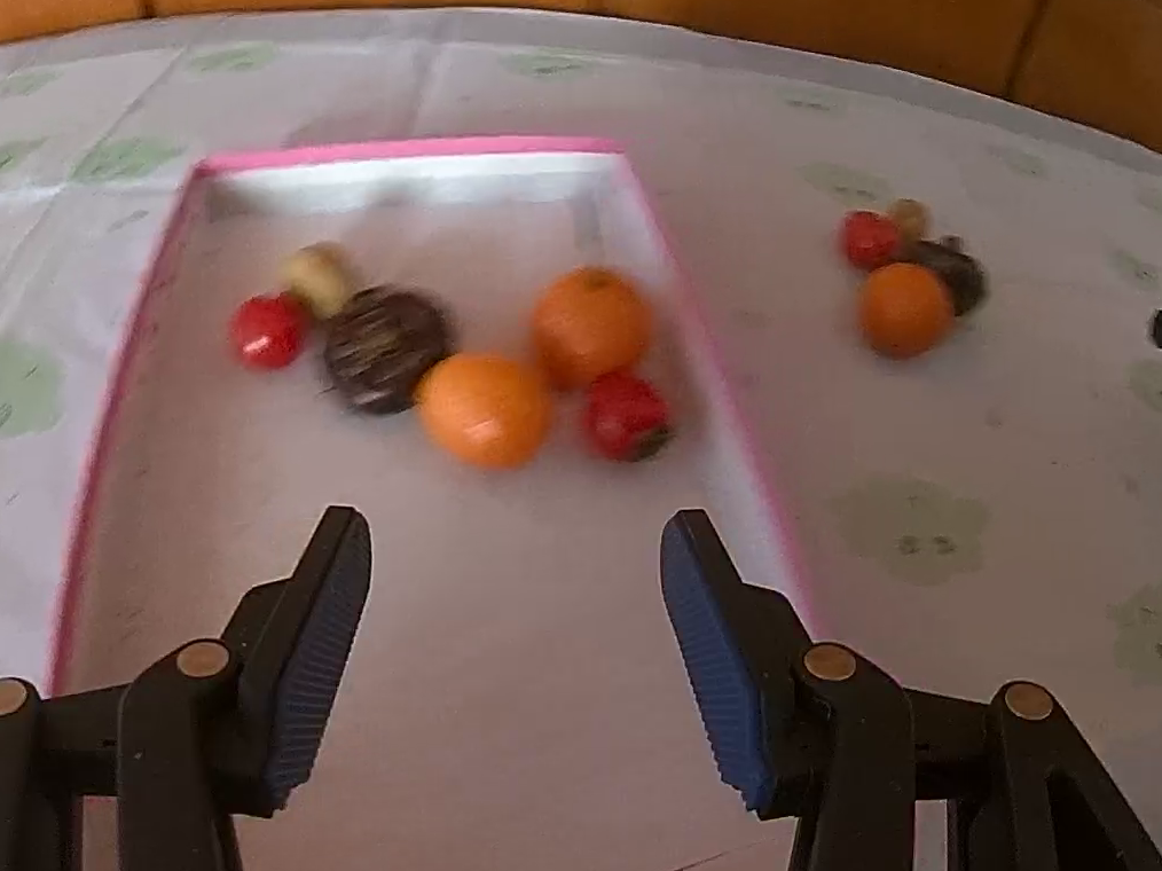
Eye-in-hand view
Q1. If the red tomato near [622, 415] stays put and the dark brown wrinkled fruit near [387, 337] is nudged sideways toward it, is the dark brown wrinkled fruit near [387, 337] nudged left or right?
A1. Right.

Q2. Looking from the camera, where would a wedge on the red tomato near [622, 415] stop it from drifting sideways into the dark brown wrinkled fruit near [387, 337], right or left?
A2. Left.

